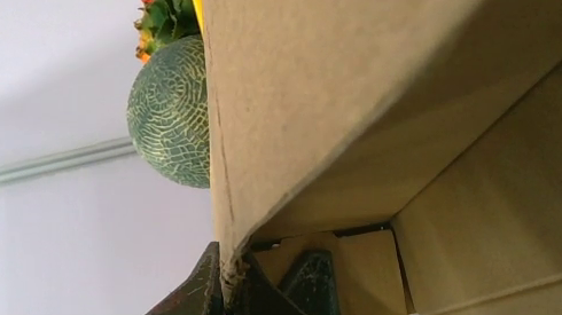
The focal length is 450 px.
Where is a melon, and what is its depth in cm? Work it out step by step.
Pixel: (168, 100)
Endpoints: (163, 47), (171, 179)
Size in the image = sqrt((171 - 163)^2 + (179 - 47)^2) = 132 px
True size: about 9.7 cm
Distance = focal length * true size / size in the image = 450 * 9.7 / 132 = 33.1 cm
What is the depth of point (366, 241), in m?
0.20
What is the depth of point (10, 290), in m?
0.84
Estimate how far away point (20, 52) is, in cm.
68.1
